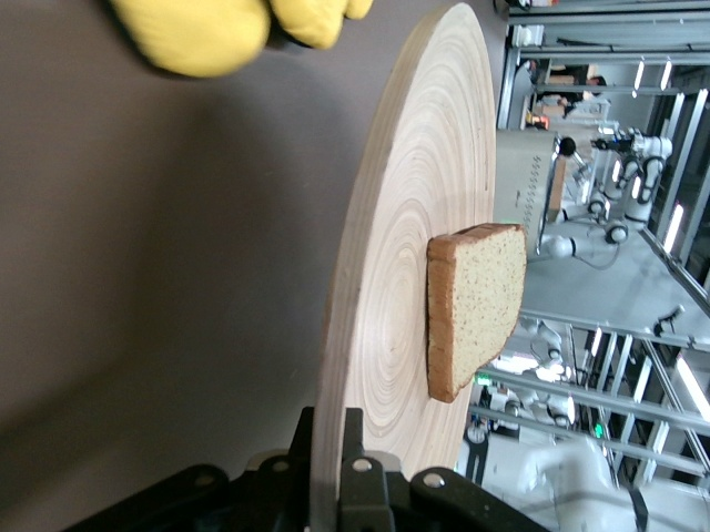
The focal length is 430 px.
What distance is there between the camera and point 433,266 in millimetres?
225

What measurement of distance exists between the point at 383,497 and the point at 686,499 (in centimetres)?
100.3

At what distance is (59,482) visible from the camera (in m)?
0.159

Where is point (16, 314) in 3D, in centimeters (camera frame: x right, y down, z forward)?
(-10.9, 1.4, 13.6)

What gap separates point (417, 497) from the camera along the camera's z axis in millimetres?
107

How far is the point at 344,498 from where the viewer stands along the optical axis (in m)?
0.097

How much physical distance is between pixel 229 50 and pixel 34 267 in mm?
117

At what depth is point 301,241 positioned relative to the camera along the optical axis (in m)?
0.305

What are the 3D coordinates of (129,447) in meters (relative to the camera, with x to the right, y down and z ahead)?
(-0.101, 0.078, 0.188)

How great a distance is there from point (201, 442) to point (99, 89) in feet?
0.591

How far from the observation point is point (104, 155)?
15.5 centimetres

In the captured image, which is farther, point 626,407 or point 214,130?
point 626,407

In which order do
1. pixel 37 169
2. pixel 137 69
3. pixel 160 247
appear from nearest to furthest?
pixel 37 169, pixel 137 69, pixel 160 247

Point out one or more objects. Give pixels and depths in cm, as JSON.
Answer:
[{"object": "bread", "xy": [476, 305], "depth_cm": 25.8}]

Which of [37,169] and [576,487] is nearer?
[37,169]

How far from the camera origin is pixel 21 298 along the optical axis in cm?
13.7

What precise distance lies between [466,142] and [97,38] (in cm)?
17.7

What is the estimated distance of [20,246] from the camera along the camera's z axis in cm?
13.4
